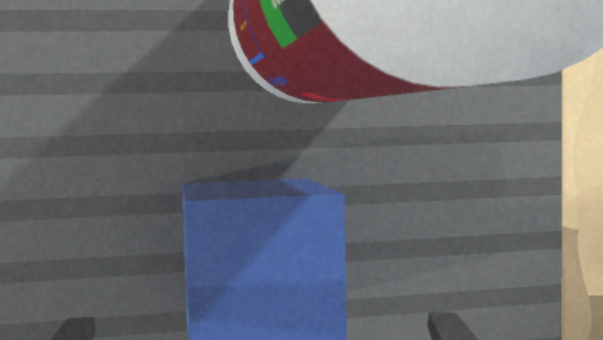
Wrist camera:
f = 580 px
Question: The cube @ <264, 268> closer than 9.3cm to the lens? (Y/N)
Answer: N

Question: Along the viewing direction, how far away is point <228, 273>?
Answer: 15.0cm

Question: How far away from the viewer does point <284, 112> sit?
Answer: 19.3cm

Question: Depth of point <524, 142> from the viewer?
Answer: 21.4cm

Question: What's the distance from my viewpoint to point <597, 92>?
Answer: 22.0cm

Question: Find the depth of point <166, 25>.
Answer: 18.2cm

